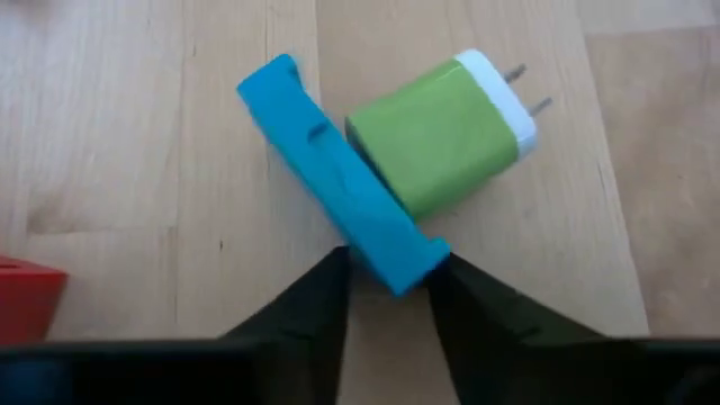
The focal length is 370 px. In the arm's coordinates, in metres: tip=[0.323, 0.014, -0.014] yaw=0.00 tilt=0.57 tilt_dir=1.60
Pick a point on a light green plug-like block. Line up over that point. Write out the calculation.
Light green plug-like block: pixel (442, 133)
Spot straight below the gripper: (394, 263)
Offset right in the image: about 0.009 m
Offset up in the image: about 0.028 m
Image right, in the arm's axes = (cos(yaw), sin(yaw)) = (cos(0.00), sin(0.00)) = (1.000, 0.000)
Image up, in the arm's axes = (-sin(yaw), cos(yaw)) = (0.000, 1.000)
Move = offset right * image right + offset up * image up = 0.009 * (1.000, 0.000) + 0.028 * (0.000, 1.000) = (0.009, 0.028) m
New position = tip + move = (0.323, 0.014) + (0.009, 0.028) = (0.332, 0.042) m
Length of the move = sqrt(0.009^2 + 0.028^2) = 0.029 m
Lined up before the move (within 0.02 m)? 0.029 >= 0.02, so no
